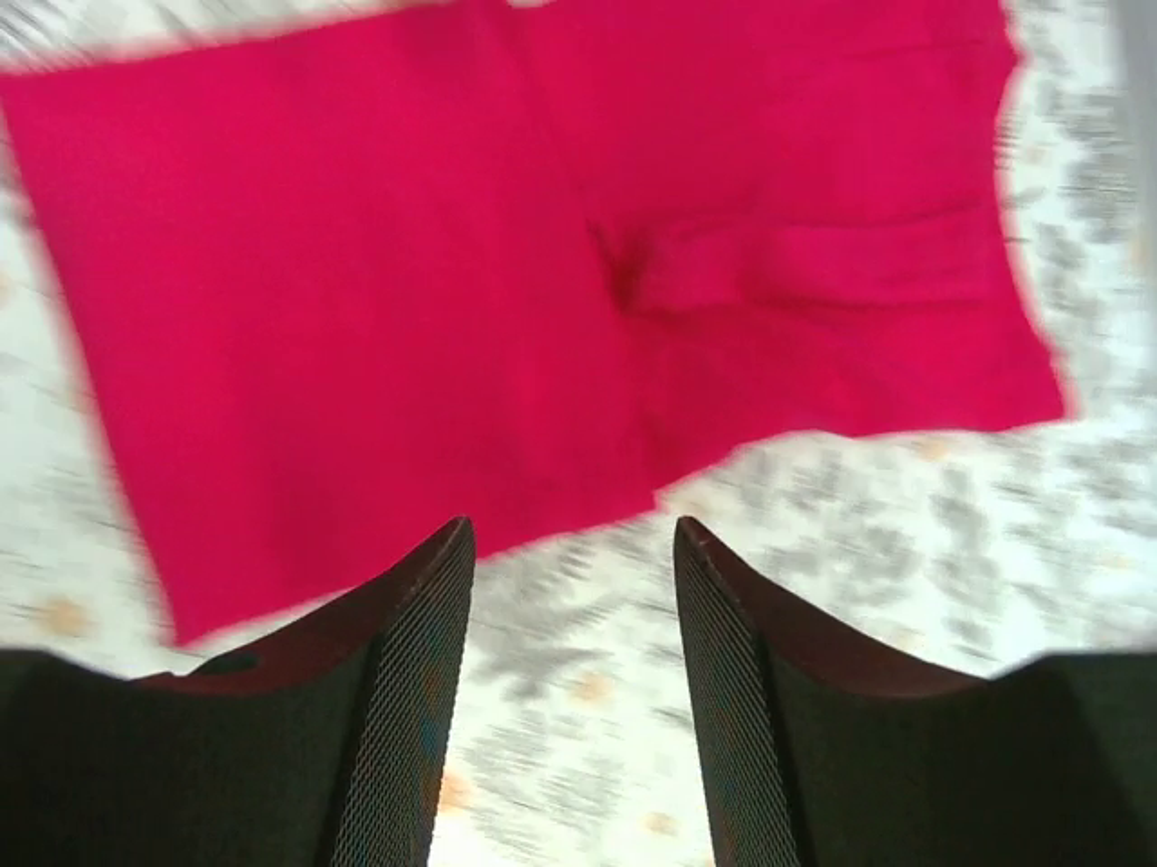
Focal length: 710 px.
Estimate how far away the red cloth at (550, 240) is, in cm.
32.3
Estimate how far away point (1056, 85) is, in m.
0.363
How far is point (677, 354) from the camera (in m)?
0.323
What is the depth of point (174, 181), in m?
0.280
